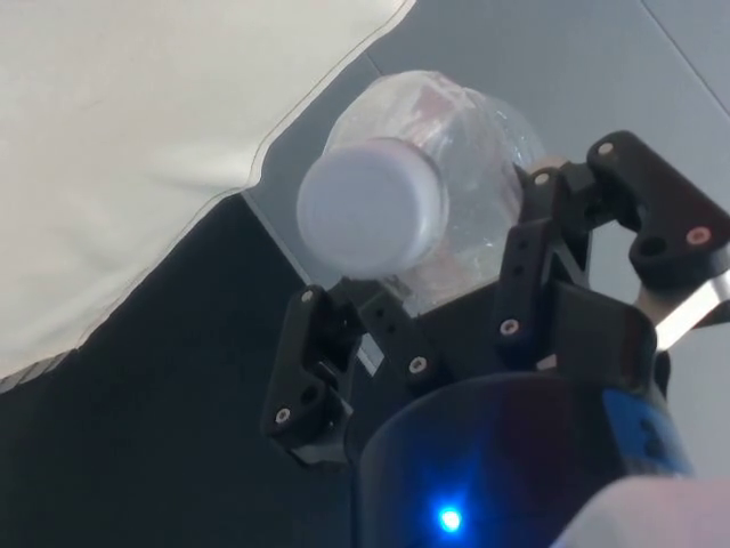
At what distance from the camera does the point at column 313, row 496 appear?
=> about 1141 mm
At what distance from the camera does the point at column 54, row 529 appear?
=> about 868 mm
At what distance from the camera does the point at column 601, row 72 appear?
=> about 1092 mm
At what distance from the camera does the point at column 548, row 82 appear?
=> about 1127 mm
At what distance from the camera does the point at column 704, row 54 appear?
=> about 1027 mm
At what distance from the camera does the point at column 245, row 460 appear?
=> about 1088 mm
